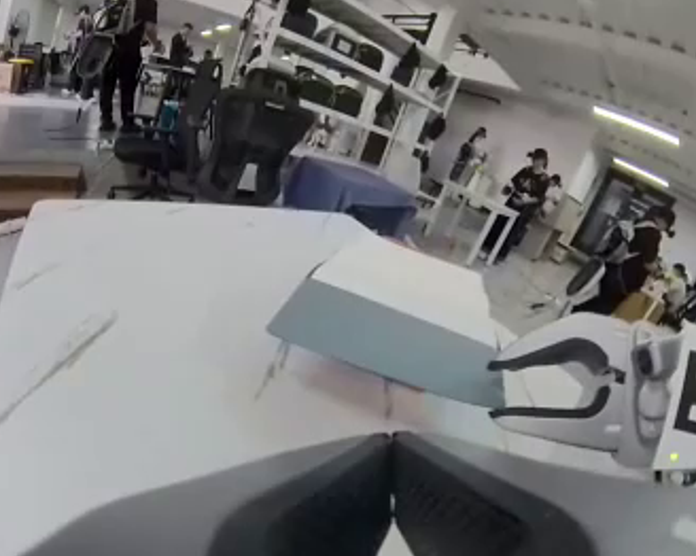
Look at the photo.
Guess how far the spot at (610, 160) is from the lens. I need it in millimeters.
Roughly 4553 mm
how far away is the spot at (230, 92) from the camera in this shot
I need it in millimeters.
Roughly 1362 mm
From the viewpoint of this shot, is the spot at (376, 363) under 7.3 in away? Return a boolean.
False
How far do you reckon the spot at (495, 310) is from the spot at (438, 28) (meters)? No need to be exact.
Roughly 3.30 m
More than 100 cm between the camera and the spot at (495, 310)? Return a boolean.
True
